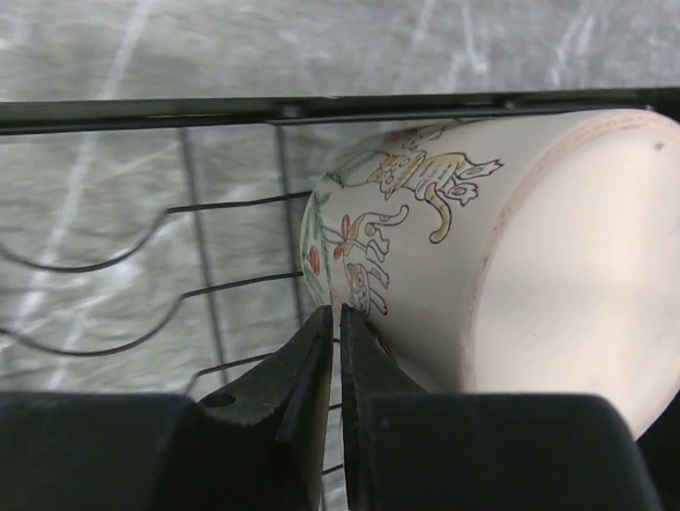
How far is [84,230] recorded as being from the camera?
186 millimetres

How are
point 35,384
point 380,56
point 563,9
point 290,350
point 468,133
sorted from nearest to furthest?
point 290,350 → point 468,133 → point 35,384 → point 380,56 → point 563,9

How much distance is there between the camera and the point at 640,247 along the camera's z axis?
12.7 centimetres

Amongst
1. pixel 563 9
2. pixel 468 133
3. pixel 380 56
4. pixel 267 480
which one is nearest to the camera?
pixel 267 480

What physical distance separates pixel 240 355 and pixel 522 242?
155 millimetres

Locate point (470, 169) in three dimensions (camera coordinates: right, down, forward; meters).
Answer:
(0.035, -0.023, 0.121)

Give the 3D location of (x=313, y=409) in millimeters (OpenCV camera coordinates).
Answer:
(-6, 33, 97)

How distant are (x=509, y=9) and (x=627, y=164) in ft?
0.57

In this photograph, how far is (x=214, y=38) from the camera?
0.19 metres

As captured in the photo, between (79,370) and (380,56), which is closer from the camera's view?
(79,370)

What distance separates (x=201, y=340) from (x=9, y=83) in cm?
12.5

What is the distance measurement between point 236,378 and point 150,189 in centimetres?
13.1

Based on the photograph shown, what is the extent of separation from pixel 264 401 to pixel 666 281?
0.421 feet

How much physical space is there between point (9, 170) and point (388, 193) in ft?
0.47

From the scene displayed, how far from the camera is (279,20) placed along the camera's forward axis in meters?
0.20

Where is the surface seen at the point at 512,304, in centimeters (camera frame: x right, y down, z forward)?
(4.4, 1.2, 11.4)

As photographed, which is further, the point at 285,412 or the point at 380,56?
the point at 380,56

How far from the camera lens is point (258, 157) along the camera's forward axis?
0.21 metres

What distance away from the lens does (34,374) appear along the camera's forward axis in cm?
18.9

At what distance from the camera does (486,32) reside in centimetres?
24.4

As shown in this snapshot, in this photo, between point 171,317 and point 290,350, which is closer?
point 290,350

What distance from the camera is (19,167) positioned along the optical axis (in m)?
0.17

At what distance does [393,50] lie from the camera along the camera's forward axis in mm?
224
